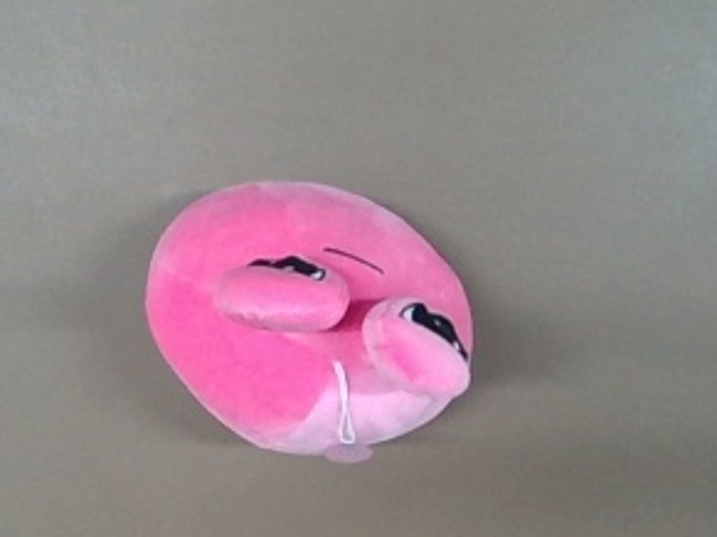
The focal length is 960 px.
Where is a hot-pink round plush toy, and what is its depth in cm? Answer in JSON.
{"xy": [306, 314], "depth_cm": 42.7}
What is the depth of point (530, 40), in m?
0.578
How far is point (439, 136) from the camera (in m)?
0.590
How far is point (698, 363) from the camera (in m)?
0.620
